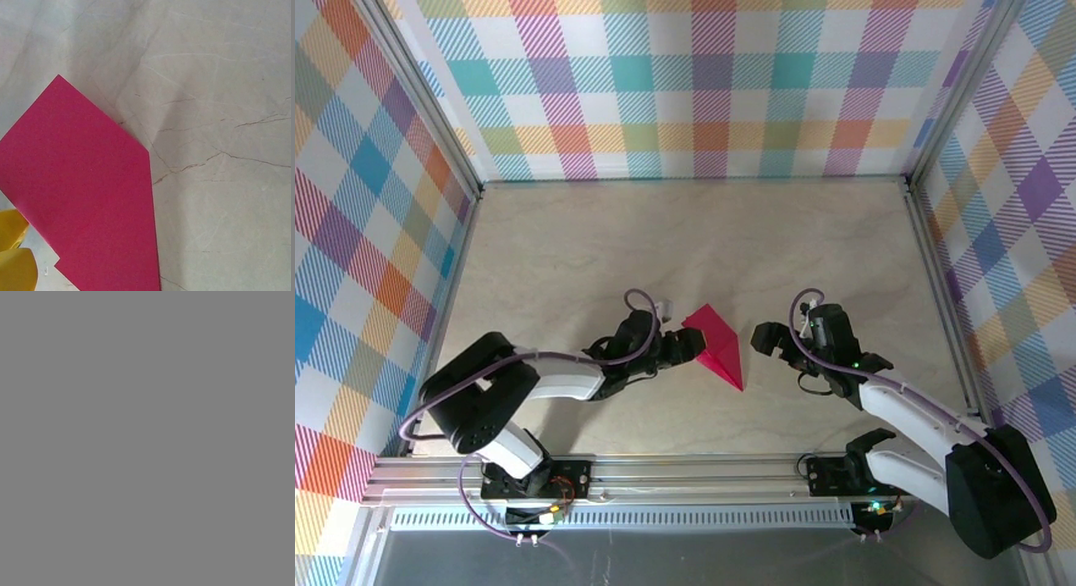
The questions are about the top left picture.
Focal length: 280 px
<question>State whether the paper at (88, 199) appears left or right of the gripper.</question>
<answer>left</answer>
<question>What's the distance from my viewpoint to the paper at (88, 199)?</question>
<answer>7.5 inches</answer>
